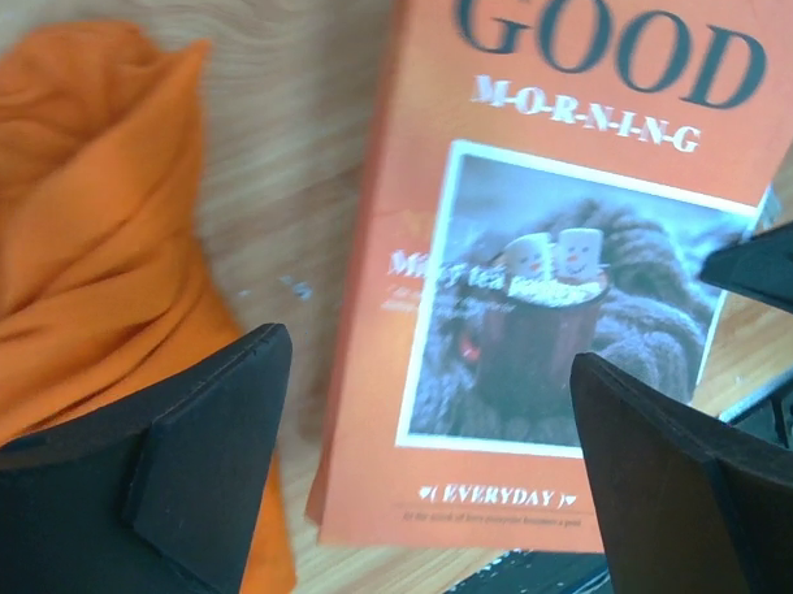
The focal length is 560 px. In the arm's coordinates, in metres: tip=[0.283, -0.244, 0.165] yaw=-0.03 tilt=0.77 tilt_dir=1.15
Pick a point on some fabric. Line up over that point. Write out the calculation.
Fabric: pixel (12, 174)
Going straight down, the gripper lands at: (354, 296)
Offset right in the picture ≈ -0.128 m
Offset up in the picture ≈ 0.047 m
Picture right, in the arm's axes = (cos(yaw), sin(yaw)) = (cos(-0.03), sin(-0.03)) = (1.000, -0.030)
Picture up, in the arm's axes = (-sin(yaw), cos(yaw)) = (0.030, 1.000)
Move = offset right × picture right + offset up × picture up = -0.128 × (1.000, -0.030) + 0.047 × (0.030, 1.000) = (-0.127, 0.051) m
New position = tip + move = (0.283, -0.244) + (-0.127, 0.051) = (0.156, -0.193) m
Distance to move = √((-0.127)² + 0.051²) = 0.137 m
Already lined up (within 0.02 m)? 0.137 ≥ 0.02, so no
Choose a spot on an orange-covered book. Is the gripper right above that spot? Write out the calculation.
Orange-covered book: pixel (597, 96)
Going straight down, the gripper lands at: (354, 296)
Offset right in the picture ≈ 0.095 m
Offset up in the picture ≈ 0.082 m
Picture right, in the arm's axes = (cos(yaw), sin(yaw)) = (cos(-0.03), sin(-0.03)) = (1.000, -0.030)
Picture up, in the arm's axes = (-sin(yaw), cos(yaw)) = (0.030, 1.000)
Move = offset right × picture right + offset up × picture up = 0.095 × (1.000, -0.030) + 0.082 × (0.030, 1.000) = (0.097, 0.079) m
New position = tip + move = (0.283, -0.244) + (0.097, 0.079) = (0.380, -0.165) m
Distance to move = √(0.097² + 0.079²) = 0.125 m
Lined up (within 0.02 m)? 0.125 ≥ 0.02, so no
